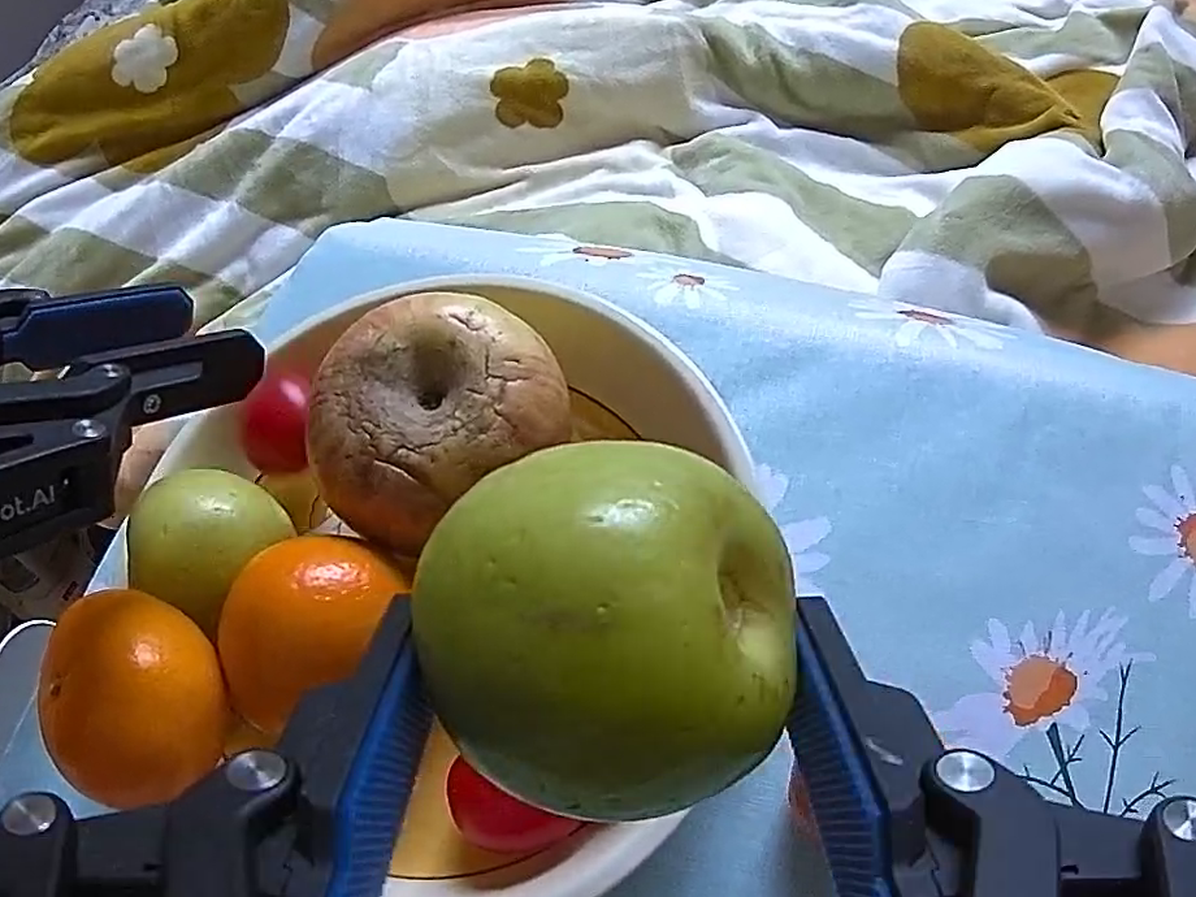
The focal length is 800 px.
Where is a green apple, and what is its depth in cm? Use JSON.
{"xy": [603, 598], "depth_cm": 8.6}
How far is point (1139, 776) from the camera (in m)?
0.164
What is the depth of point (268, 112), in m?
0.651
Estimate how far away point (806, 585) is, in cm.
21.6
